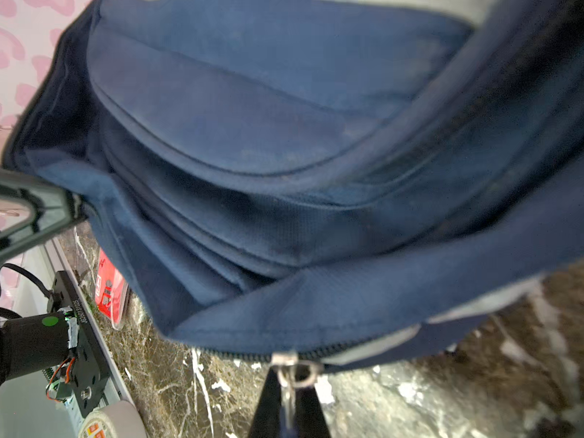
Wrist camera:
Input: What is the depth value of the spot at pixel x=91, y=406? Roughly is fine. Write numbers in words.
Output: Eleven inches
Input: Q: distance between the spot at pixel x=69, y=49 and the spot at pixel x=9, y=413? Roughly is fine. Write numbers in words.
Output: Twenty-eight inches
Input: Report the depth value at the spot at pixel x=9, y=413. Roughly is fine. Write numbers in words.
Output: Eighteen inches
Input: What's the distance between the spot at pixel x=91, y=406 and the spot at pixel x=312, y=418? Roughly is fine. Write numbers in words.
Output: Fourteen inches
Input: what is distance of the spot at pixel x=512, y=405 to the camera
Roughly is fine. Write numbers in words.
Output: Four inches
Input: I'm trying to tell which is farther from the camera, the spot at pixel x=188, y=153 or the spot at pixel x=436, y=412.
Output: The spot at pixel x=436, y=412
